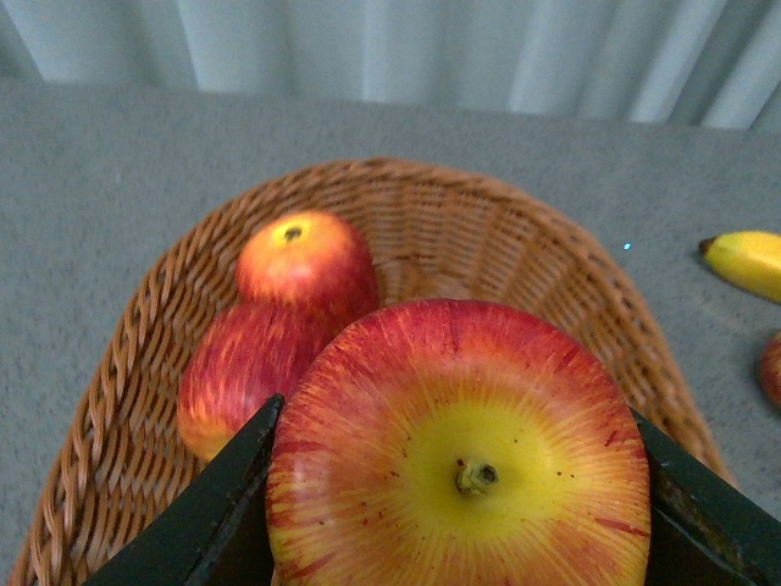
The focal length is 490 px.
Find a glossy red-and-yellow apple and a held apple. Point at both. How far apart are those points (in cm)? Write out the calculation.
Glossy red-and-yellow apple: at (458, 427), depth: about 7.4 cm
Held apple: at (458, 453), depth: about 7.3 cm
Difference across the image: about 0.4 cm
Depth difference = 7.4 - 7.3 = 0.1 cm
Distance = sqrt(difference across the image^2 + depth difference^2) = sqrt(0.4^2 + 0.1^2) = 0.4 cm
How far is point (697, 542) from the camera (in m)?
0.066
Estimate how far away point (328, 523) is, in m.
0.067
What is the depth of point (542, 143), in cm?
43.3
